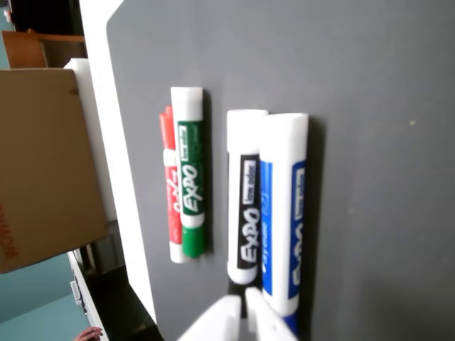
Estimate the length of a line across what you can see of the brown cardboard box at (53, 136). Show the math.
Actual span ≈ 44.9 cm
Opposite edges: (53, 69), (53, 256)
Apparent span = 256 - 69 = 187 px
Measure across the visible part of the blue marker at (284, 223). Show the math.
Actual span ≈ 1.7 cm
Opposite edges: (261, 222), (303, 224)
Apparent span = √((303 - 261)² + (224 - 222)²) = 42 px
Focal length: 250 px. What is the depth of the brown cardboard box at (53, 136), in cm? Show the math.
Distance from the camera = focal length × actual span / apparent span = 250 × 44.9 / 187 = 60.0 cm
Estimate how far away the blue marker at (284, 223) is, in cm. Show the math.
Distance from the camera = focal length × actual span / apparent span = 250 × 1.7 / 42 = 10.1 cm
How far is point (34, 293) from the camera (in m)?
2.636
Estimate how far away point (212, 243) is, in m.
0.185
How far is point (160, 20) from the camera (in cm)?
17.5
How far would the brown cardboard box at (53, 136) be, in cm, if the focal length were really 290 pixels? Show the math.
Distance from the camera = focal length × actual span / apparent span = 290 × 44.9 / 187 = 69.6 cm
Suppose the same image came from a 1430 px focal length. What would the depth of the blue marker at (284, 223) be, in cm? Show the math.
Distance from the camera = focal length × actual span / apparent span = 1430 × 1.7 / 42 = 57.9 cm
